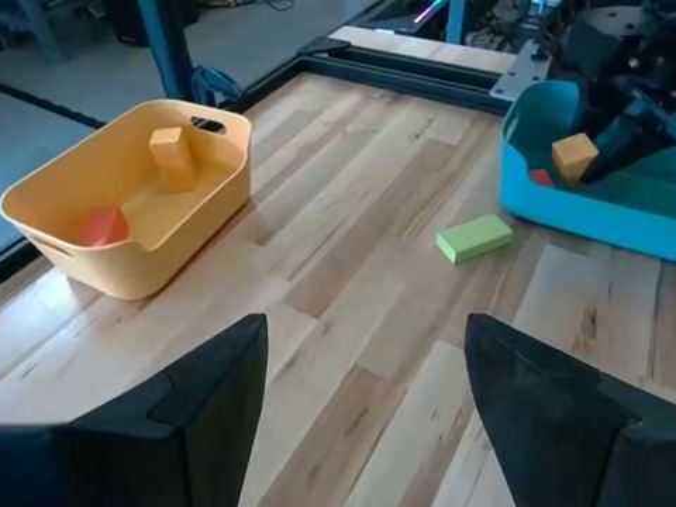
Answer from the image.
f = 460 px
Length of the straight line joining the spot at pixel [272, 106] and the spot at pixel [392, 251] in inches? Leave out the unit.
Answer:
12.5
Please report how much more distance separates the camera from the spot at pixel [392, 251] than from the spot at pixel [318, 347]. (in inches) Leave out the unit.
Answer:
2.7
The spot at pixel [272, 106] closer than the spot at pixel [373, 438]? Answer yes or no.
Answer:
no
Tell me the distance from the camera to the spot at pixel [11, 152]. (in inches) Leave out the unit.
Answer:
87.8
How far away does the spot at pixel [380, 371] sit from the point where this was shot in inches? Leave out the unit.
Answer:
13.1
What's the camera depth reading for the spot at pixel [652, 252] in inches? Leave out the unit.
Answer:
15.3
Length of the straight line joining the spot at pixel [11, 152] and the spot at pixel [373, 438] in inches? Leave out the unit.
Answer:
103.1
